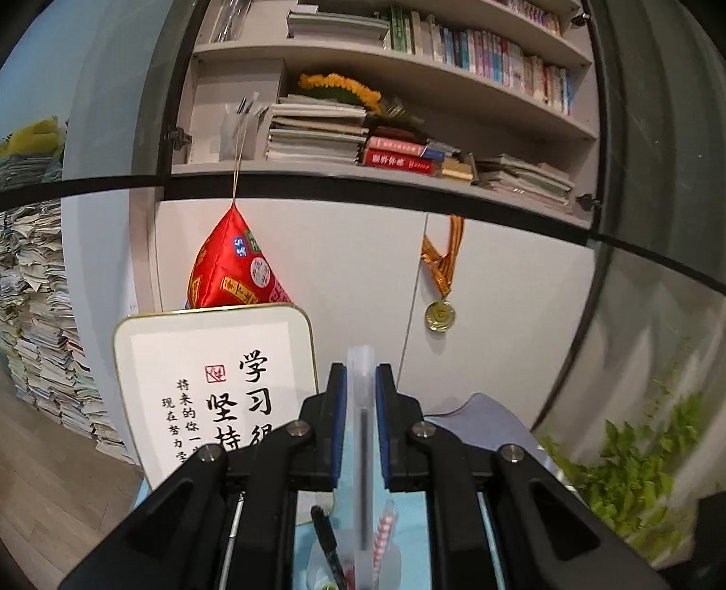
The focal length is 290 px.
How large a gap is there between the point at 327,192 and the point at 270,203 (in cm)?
10.2

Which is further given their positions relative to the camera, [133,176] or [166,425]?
[133,176]

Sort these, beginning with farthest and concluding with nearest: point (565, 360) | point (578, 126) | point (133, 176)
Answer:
point (565, 360), point (578, 126), point (133, 176)

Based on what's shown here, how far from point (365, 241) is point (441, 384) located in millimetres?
385

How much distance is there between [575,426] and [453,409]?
0.477 m

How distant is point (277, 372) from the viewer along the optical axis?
0.248 metres

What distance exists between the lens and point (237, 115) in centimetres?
42.8

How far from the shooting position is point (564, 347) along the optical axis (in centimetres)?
69.2

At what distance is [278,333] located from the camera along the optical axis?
0.252 meters

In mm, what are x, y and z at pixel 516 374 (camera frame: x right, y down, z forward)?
(418, 216, 688)

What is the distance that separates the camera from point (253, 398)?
0.235 metres

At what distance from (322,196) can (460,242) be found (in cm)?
27.2

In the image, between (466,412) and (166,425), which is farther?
(466,412)

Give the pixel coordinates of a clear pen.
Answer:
(361, 445)

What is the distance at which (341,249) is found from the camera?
508 millimetres

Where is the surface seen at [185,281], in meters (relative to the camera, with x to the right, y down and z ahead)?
(-0.341, -0.028, 0.480)

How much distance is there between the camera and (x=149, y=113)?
327 mm

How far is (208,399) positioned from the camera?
21.6 cm
